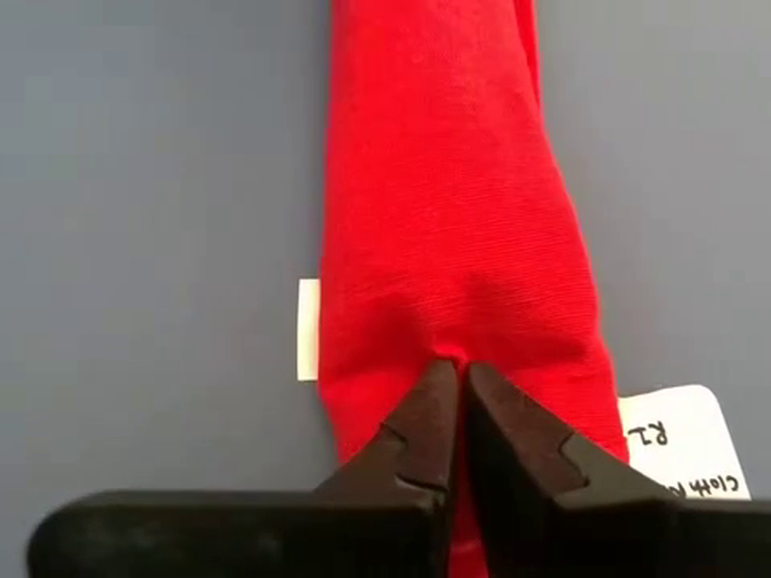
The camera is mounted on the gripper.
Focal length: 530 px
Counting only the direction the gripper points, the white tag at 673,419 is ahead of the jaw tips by 1.5 cm.
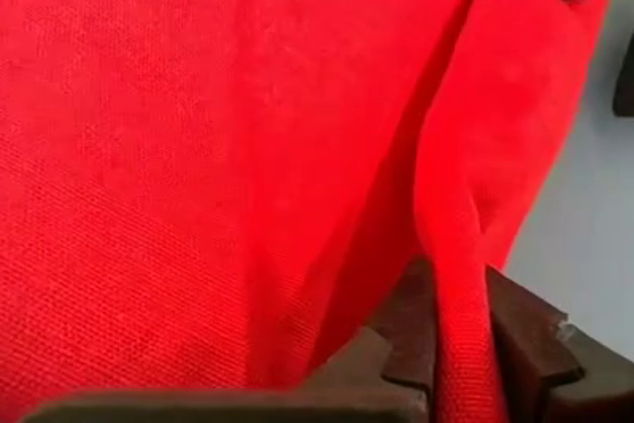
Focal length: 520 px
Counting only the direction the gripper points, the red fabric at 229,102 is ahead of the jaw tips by 1.7 cm.
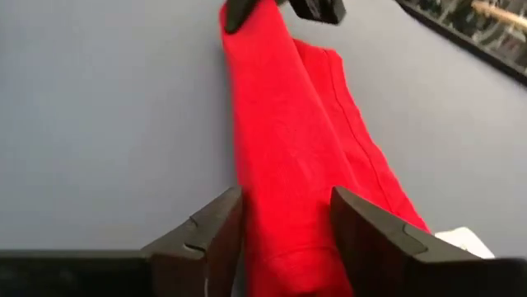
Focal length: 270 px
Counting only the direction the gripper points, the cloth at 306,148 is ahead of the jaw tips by 2.1 cm.
